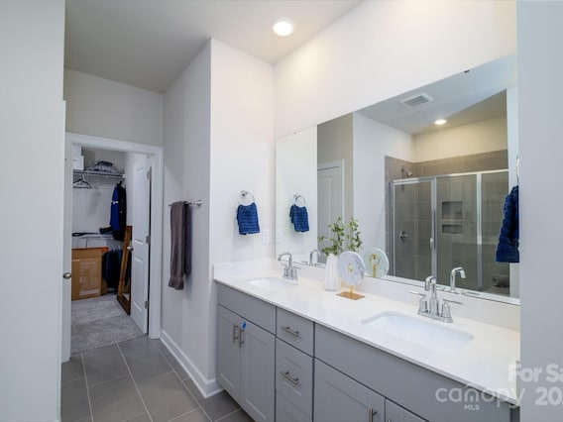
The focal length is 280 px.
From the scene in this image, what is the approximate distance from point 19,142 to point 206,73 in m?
1.31

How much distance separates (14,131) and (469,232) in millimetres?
2430

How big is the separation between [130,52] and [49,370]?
2.40 metres

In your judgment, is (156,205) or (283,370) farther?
(156,205)

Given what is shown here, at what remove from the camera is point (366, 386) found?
3.56 feet

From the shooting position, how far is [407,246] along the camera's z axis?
5.21 feet

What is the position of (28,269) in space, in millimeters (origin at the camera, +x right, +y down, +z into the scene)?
(-1393, 325, 1600)

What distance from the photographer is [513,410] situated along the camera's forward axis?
2.46 feet

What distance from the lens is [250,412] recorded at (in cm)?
176

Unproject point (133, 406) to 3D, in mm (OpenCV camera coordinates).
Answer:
(-1050, 1396, 2032)

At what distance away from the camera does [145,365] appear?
2.59m

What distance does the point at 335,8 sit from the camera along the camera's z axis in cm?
186

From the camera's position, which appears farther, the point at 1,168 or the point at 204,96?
the point at 204,96

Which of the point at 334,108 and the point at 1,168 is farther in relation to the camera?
the point at 334,108

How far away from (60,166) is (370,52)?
78.8 inches

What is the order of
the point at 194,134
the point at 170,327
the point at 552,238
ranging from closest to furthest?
the point at 552,238
the point at 194,134
the point at 170,327

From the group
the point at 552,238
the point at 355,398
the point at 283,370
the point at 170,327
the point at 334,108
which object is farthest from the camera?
the point at 170,327

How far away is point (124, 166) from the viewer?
203 inches

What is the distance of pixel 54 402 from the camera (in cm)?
165

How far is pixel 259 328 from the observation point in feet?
5.61

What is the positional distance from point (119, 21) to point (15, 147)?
1168 millimetres

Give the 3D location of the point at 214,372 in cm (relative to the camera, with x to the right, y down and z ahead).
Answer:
(-51, 126, 218)

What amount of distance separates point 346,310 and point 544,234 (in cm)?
95
